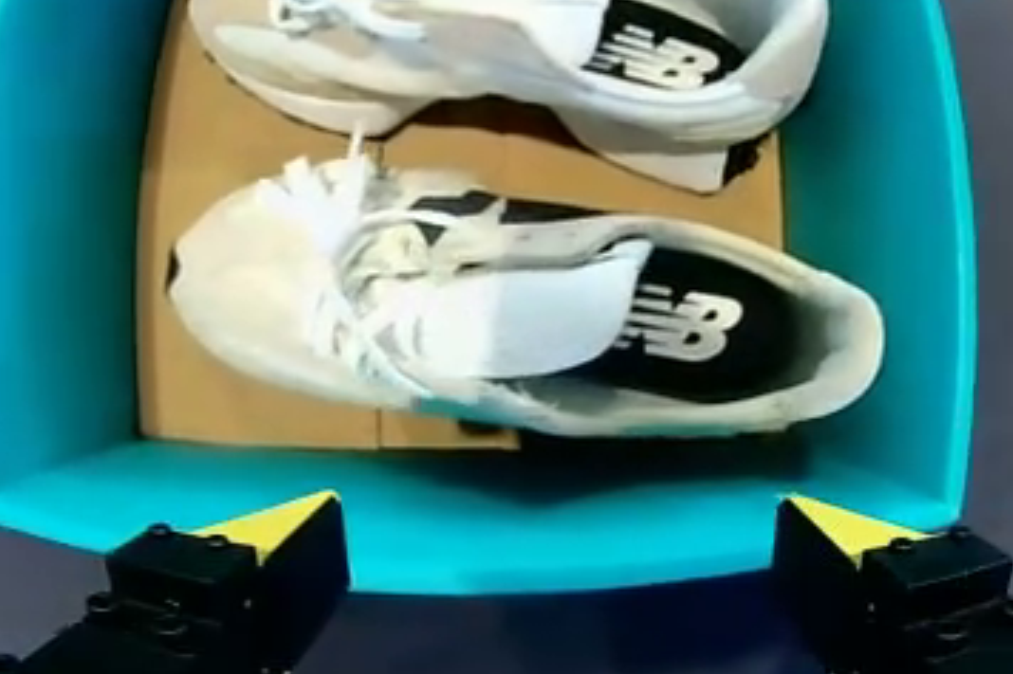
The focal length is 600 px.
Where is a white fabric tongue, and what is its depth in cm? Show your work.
Position in the image: (507, 319)
Opposite edges: (526, 267), (546, 374)
Span in pixels = sqrt((546 - 526)^2 + (374 - 267)^2) = 109 px
Physical span ≈ 3.2 cm
Depth = focal length * physical span / span in pixels = 600 * 3.2 / 109 = 17.6 cm
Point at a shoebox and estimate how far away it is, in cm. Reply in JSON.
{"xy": [217, 140], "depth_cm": 27.5}
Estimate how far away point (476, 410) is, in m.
0.18
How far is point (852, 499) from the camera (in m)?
0.19
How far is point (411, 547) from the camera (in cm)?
16.2
